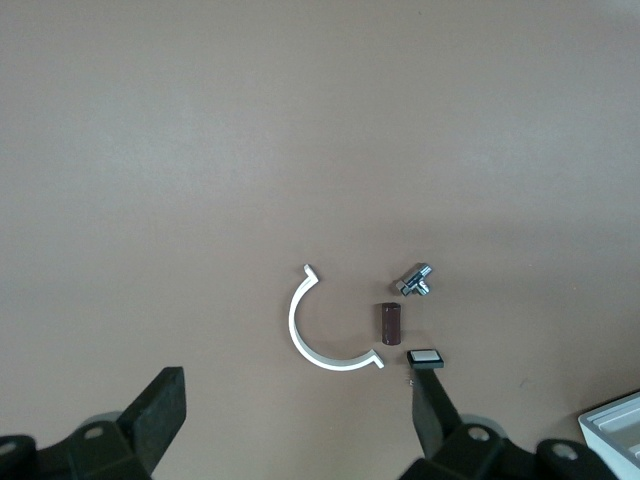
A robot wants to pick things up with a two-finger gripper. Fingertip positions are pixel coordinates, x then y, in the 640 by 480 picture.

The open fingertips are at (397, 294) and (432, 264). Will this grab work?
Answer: Yes

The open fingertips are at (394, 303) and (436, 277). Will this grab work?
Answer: No

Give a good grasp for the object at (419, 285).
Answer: [[406, 268], [427, 296]]

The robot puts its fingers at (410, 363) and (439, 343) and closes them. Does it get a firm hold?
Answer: No

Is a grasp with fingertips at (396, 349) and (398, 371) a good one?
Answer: No

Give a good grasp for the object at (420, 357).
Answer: [[424, 370], [425, 337]]

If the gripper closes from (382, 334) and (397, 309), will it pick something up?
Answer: No

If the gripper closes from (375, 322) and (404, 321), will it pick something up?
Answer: Yes

